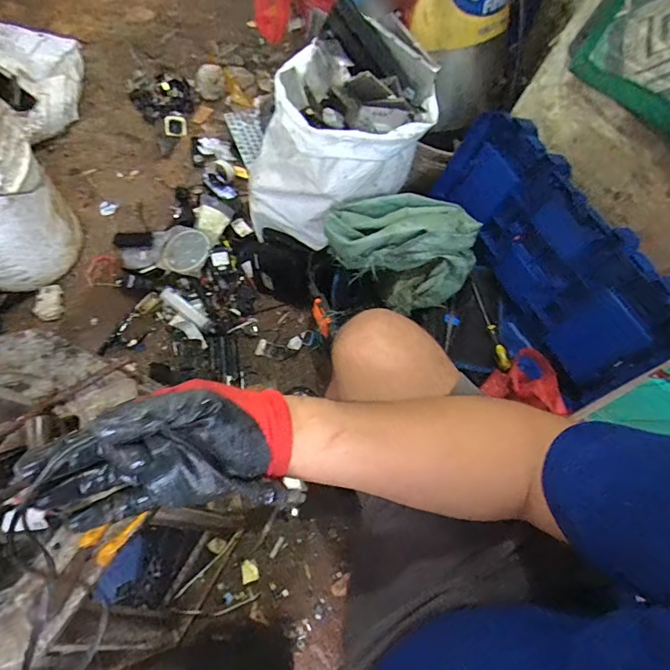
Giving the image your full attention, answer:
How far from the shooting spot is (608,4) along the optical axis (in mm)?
587

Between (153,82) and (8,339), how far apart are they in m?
0.99

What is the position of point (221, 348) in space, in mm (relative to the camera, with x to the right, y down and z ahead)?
(-252, 29, 970)

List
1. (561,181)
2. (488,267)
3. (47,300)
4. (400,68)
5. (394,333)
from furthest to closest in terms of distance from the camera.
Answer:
(47,300)
(488,267)
(400,68)
(561,181)
(394,333)

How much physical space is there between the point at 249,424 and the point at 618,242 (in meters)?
0.56

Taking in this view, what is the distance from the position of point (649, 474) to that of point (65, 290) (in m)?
1.13

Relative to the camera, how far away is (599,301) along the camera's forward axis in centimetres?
64.5

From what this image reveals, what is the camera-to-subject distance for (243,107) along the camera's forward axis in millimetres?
1304

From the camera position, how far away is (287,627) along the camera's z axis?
769 millimetres

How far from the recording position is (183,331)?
3.215 ft

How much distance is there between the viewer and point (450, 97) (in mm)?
811

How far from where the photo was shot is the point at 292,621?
0.77 metres

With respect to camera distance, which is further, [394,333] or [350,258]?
[350,258]

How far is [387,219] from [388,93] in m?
0.20

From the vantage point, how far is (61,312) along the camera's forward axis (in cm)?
100.2

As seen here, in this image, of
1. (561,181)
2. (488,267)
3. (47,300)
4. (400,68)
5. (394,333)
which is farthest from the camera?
(47,300)

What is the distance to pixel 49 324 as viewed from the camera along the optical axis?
98.7cm

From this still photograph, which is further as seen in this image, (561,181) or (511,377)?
(511,377)

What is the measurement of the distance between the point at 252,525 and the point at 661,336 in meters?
0.73

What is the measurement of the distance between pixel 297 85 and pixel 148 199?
1.965 ft

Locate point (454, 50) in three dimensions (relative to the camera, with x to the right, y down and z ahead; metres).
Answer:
(0.208, -0.494, 0.757)

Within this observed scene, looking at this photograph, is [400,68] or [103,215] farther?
[103,215]

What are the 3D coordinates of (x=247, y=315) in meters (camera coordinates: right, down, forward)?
(-0.203, -0.046, 1.004)
